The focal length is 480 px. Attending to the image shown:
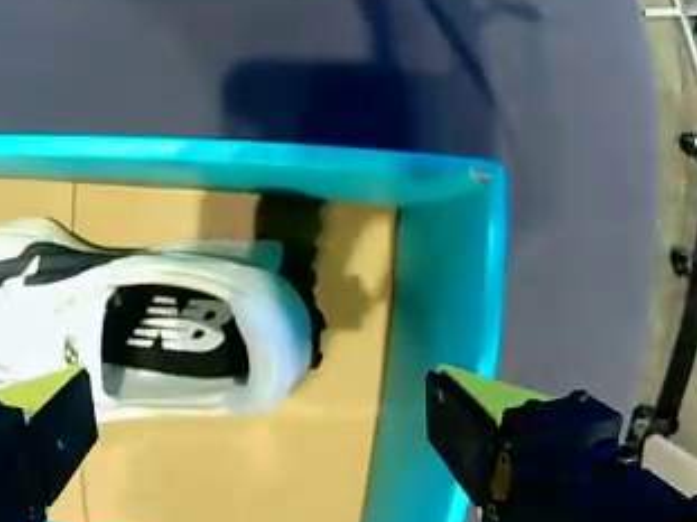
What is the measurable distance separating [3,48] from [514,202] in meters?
0.390

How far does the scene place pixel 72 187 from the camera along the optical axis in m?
0.269

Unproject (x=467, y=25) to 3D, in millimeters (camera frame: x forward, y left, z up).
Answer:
(302, -91, 163)

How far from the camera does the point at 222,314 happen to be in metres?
0.247

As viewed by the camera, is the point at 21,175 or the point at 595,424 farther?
the point at 21,175

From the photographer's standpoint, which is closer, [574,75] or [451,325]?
[451,325]

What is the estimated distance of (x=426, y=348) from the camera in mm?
235

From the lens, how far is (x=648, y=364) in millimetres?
1256

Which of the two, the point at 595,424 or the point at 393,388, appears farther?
the point at 393,388

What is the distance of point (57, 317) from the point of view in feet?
0.598

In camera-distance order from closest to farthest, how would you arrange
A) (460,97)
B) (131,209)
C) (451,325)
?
(451,325), (131,209), (460,97)

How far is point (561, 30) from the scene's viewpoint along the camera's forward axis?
1.031 ft

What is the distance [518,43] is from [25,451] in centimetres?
36.2

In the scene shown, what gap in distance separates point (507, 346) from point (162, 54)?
31.3cm

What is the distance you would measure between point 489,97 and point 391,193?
5.46 inches

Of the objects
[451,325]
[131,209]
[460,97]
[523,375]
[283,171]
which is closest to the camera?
[283,171]

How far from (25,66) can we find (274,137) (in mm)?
192

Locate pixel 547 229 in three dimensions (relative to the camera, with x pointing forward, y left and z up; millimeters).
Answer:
(324, -146, 18)

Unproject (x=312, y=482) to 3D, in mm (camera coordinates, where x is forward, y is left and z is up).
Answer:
(312, 20, -159)

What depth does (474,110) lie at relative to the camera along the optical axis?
30.8 centimetres

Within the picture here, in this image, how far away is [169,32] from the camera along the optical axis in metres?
0.273

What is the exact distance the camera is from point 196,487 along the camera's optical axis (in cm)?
30.0

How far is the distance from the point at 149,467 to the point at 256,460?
0.253 ft
